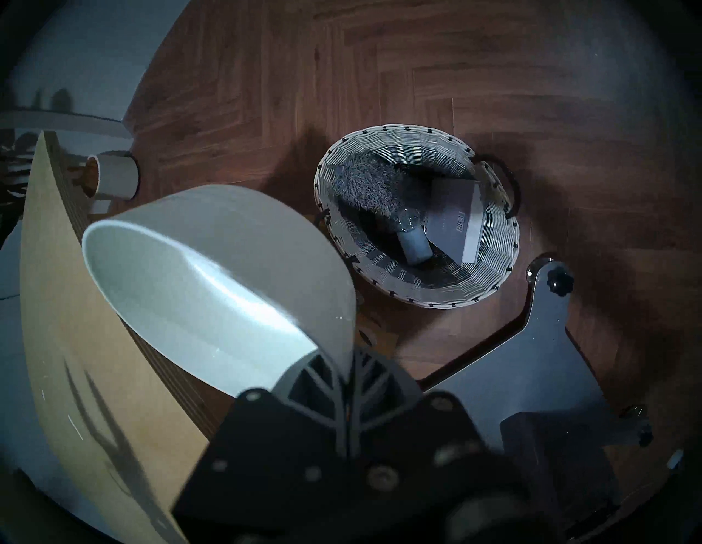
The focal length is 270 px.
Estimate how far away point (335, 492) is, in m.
0.051
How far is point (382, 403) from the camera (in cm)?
8.4
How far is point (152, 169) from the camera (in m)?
1.132
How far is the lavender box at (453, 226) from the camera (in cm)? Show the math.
Real size ≈ 16.3 cm
Edges: (450, 257), (458, 178)
Apparent size = √((458 - 450)² + (257 - 178)²) = 79 px
Depth = focal length · real size / apparent size = 270 · 16.3 / 79 = 55.7 cm
